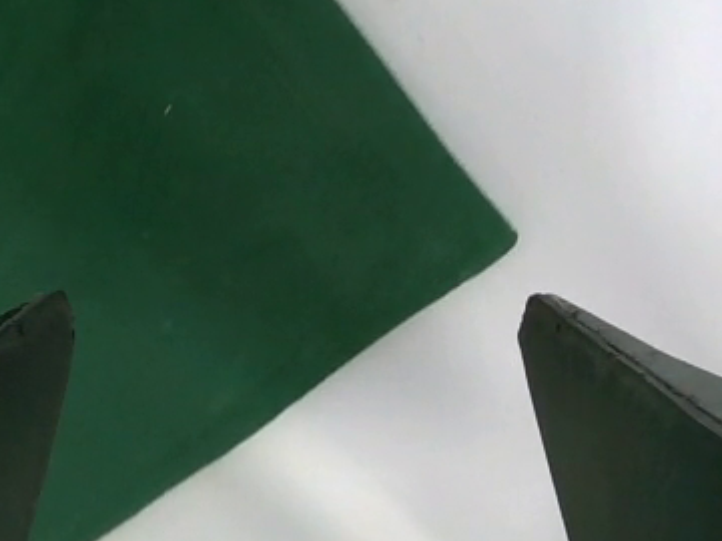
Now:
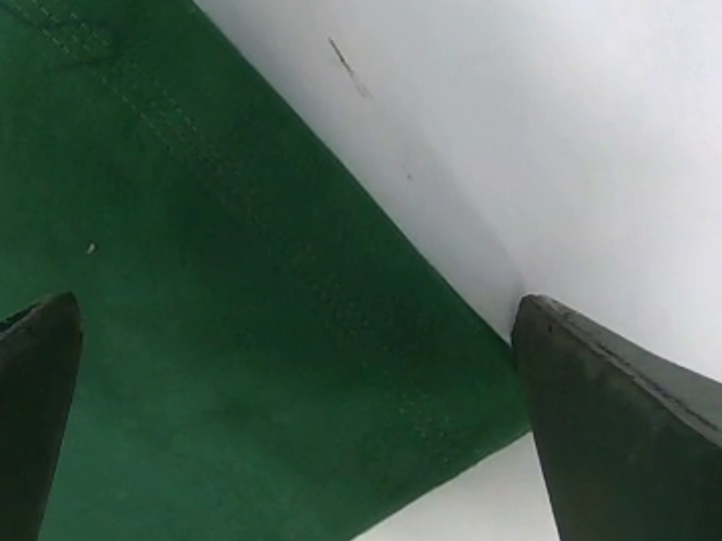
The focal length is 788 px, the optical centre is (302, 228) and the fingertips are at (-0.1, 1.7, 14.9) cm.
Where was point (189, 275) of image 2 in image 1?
[245, 134]
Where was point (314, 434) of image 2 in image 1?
[333, 265]
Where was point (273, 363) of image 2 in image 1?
[305, 208]
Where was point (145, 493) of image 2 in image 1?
[189, 322]
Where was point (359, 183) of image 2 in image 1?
[386, 67]
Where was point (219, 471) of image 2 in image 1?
[252, 301]
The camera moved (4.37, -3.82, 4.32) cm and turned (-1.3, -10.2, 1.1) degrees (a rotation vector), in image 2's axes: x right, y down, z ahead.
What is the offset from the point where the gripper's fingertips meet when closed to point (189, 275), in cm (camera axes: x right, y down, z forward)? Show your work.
In image 1: (245, 134)
Lens distortion: small
Without the rotation = (245, 134) rotated by (1.3, 10.2, -1.1) degrees = (384, 115)
Shift in x = 384 - 189 = 195 px
Pixels from centre = 384 - 302 = 82 px
Depth = (focal length * move right - pixels from centre * move ahead) / shift = (788 * 4.37 - 82 * 4.32) / 195 = (3443.56 - 354.24) / 195 = 3089.32 / 195 = 15.8 cm
Right of the camera = (x - centre x) * depth / focal length = (189 - 302) * 15.8 / 788 = -2.3 cm
Down from the camera = (y - centre y) * depth / focal length = (275 - 228) * 15.8 / 788 = 0.9 cm
From the fingertips = (right, down, depth) - fingertips = (-2.3, 0.9, 15.8) - (-0.1, 1.7, 14.9) = (-2.2, -0.8, 0.9) cm
Between the fingers? maybe
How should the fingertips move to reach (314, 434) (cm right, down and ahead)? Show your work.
In image 1: (333, 265)
Lens distortion: small
Without the rotation = (333, 265) rotated by (1.3, 10.2, -1.1) degrees = (476, 246)
Shift in y = 246 - 434 = -188 px
Pixels from centre = 246 - 228 = 18 px
Depth = (focal length * move down - pixels from centre * move ahead) / shift = (788 * (-3.82) - 18 * 4.32) / (-188) = (-3010.16 - 77.76) / (-188) = -3087.92 / (-188) = 16.4 cm
Right of the camera = (x - centre x) * depth / focal length = (314 - 302) * 16.4 / 788 = 0.2 cm
Down from the camera = (y - centre y) * depth / focal length = (434 - 228) * 16.4 / 788 = 4.3 cm
From the fingertips = (right, down, depth) - fingertips = (0.2, 4.3, 16.4) - (-0.1, 1.7, 14.9) = (0.3, 2.6, 1.5) cm
Between the fingers? no
